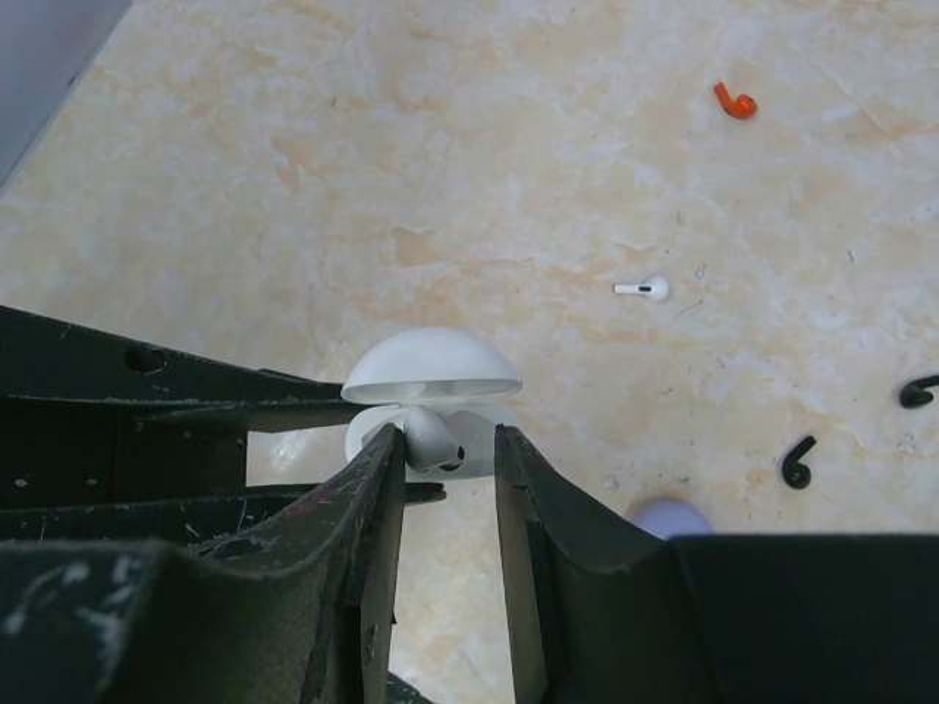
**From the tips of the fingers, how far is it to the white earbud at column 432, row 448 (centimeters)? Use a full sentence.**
The distance separating the white earbud at column 432, row 448 from the fingertips is 0.7 cm.

